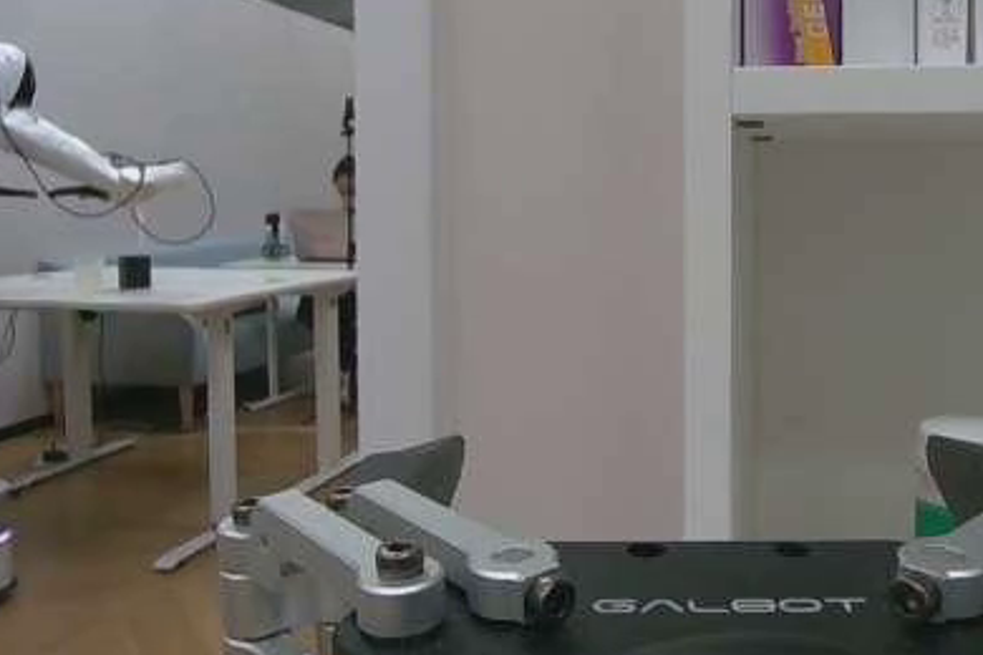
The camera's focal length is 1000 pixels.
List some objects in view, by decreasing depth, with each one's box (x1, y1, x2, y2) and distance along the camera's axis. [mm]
1. laptop: [287, 209, 348, 262], 4343 mm
2. small black box: [118, 254, 151, 290], 2924 mm

